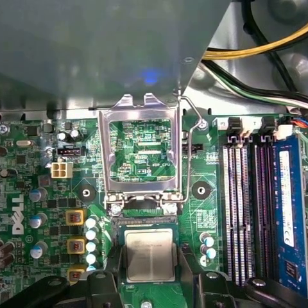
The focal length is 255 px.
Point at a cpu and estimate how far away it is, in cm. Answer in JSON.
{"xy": [151, 255], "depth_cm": 15.8}
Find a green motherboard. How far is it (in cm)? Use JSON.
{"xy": [28, 189], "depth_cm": 16.9}
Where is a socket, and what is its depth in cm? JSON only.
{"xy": [144, 221], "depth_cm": 16.2}
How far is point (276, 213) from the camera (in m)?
0.155
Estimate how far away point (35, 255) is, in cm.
15.8
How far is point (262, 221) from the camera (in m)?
0.157
